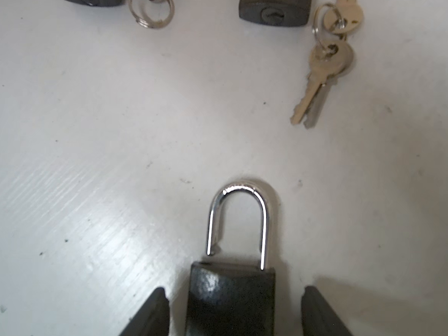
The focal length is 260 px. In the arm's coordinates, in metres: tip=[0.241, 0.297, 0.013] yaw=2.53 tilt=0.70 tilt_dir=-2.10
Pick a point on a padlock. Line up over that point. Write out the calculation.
Padlock: pixel (229, 317)
Where the gripper would land: (233, 301)
Gap right in the image ≈ -0.002 m
Gap up in the image ≈ -0.005 m
Image right, in the arm's axes = (cos(yaw), sin(yaw)) = (cos(2.53), sin(2.53)) = (-0.819, 0.574)
Image up, in the arm's axes = (-sin(yaw), cos(yaw)) = (-0.574, -0.819)
Move = gap right · image right + gap up · image up = -0.002 · (-0.819, 0.574) + (-0.005) · (-0.574, -0.819) = (0.005, 0.003) m
New position = tip + move = (0.241, 0.297) + (0.005, 0.003) = (0.246, 0.300) m
Length of the move = √(0.005² + 0.003²) = 0.006 m
Already lined up (within 0.02 m)? 0.006 < 0.02, so yes
